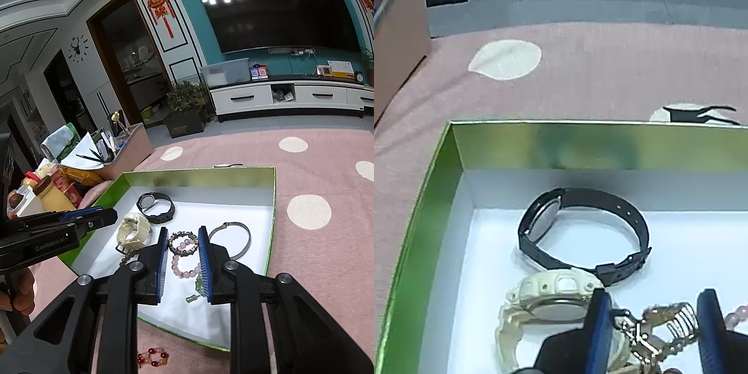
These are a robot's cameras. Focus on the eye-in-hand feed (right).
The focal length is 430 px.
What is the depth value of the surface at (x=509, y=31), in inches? Approximately 16.9 in.
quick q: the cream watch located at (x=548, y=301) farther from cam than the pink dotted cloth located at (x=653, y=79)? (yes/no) no
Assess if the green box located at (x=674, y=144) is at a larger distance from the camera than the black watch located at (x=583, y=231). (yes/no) no
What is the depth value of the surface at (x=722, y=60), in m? Close to 0.393 m.
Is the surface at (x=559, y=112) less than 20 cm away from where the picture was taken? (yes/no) no
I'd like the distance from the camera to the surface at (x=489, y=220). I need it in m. Estimated at 0.267 m.
